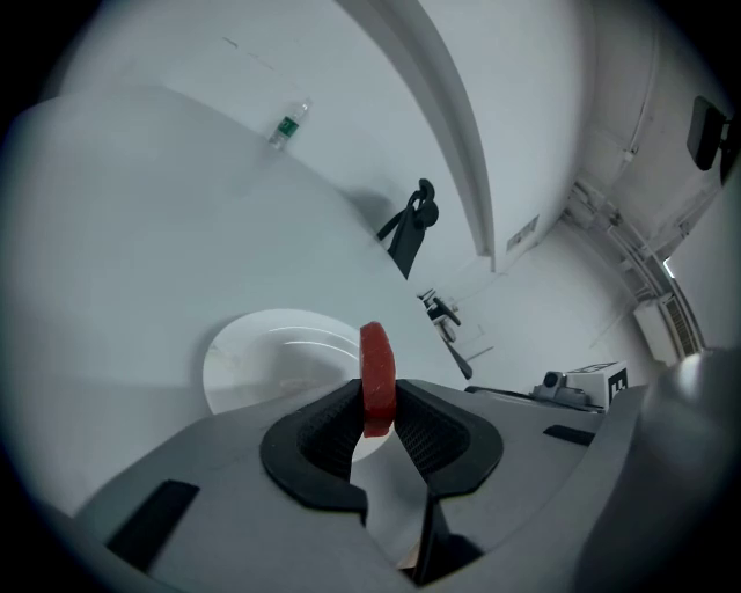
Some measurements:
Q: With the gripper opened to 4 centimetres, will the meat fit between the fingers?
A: yes
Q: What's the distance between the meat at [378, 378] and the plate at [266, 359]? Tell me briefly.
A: Just about 6.9 centimetres.
